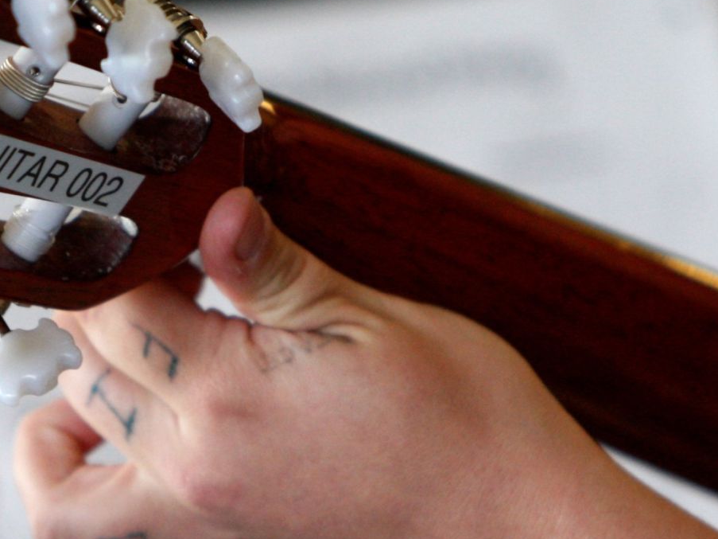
Farther one, the guitar tuning peg at (130, 70) or the point at (499, 429)? -> The point at (499, 429).
depth check: the point at (279, 515) vs the point at (638, 303), which is farther -> The point at (638, 303).
What's the camera depth reading for the point at (7, 271) in m? -> 0.494 m.
Could you work out the distance between the guitar tuning peg at (130, 70) and the point at (7, 271) in m? -> 0.082 m.
Could you work out the distance between the point at (279, 515) and the point at (638, 303) in m? -> 0.173 m.
